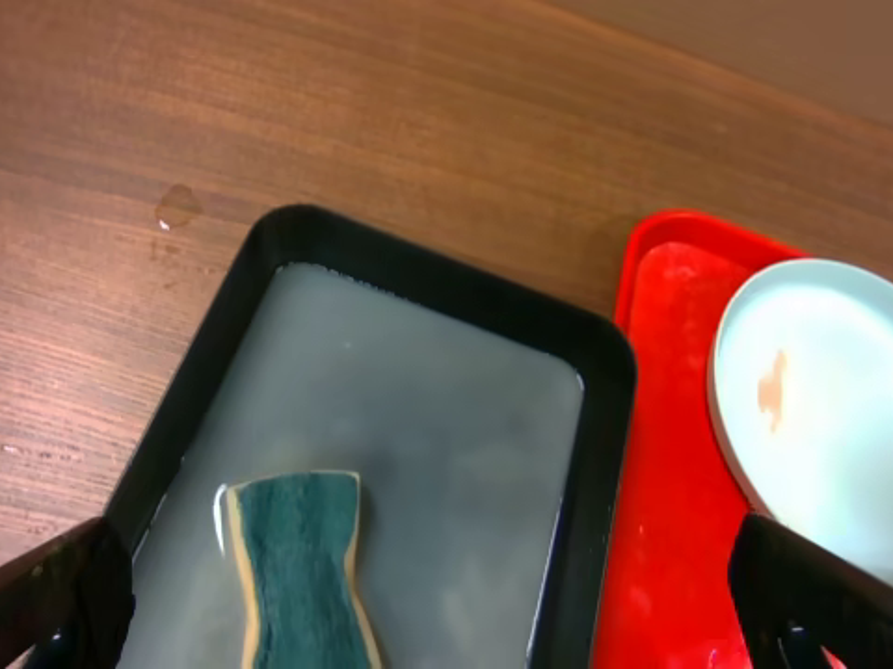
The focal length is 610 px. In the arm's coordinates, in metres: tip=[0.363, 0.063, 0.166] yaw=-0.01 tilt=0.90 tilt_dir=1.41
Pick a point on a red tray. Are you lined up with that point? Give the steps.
Red tray: at (666, 629)
Spot straight below the gripper: (349, 582)
Error right in the picture ≈ 0.147 m
Error up in the picture ≈ -0.017 m
Picture right, in the arm's axes = (cos(yaw), sin(yaw)) = (cos(-0.01), sin(-0.01)) = (1.000, -0.010)
Picture up, in the arm's axes = (-sin(yaw), cos(yaw)) = (0.010, 1.000)
Move = error right × picture right + error up × picture up = 0.147 × (1.000, -0.010) + (-0.017) × (0.010, 1.000) = (0.147, -0.018) m
Goal = tip + move = (0.363, 0.063) + (0.147, -0.018) = (0.510, 0.045) m
Length of the move = √(0.147² + (-0.018)²) = 0.148 m
Lined up (within 0.02 m)? 0.148 ≥ 0.02, so no
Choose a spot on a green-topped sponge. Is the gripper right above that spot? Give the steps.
Green-topped sponge: at (294, 510)
Spot straight below the gripper: (349, 582)
Error right in the picture ≈ -0.023 m
Error up in the picture ≈ 0.026 m
Picture right, in the arm's axes = (cos(yaw), sin(yaw)) = (cos(-0.01), sin(-0.01)) = (1.000, -0.010)
Picture up, in the arm's axes = (-sin(yaw), cos(yaw)) = (0.010, 1.000)
Move = error right × picture right + error up × picture up = -0.023 × (1.000, -0.010) + 0.026 × (0.010, 1.000) = (-0.023, 0.026) m
Goal = tip + move = (0.363, 0.063) + (-0.023, 0.026) = (0.340, 0.089) m
Length of the move = √((-0.023)² + 0.026²) = 0.035 m
Lined up (within 0.02 m)? 0.035 ≥ 0.02, so no
